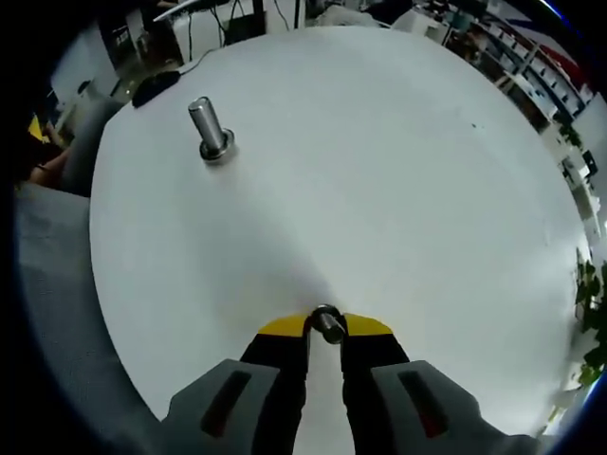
Input: Tell me: the surface at (296, 275) or the surface at (220, 121), which is nearer the camera? Tell me briefly.
Output: It looks like the surface at (296, 275) is nearer.
Input: Could you figure out which of the surface at (426, 130) and the surface at (406, 298) is farther away? Tell me briefly.
Output: That's the surface at (426, 130).
Input: The surface at (406, 298) and the surface at (426, 130): distance? Tell me briefly.
Output: Close to 20.2 centimetres.
Input: Estimate how far the surface at (247, 298) lies from the surface at (220, 121) in the physical scene. Tell me briefly.
Output: ~19.3 centimetres
Input: Distance from the surface at (296, 275) to the surface at (194, 210)? Tell me briefly.
Output: About 10.5 centimetres, straight-line.
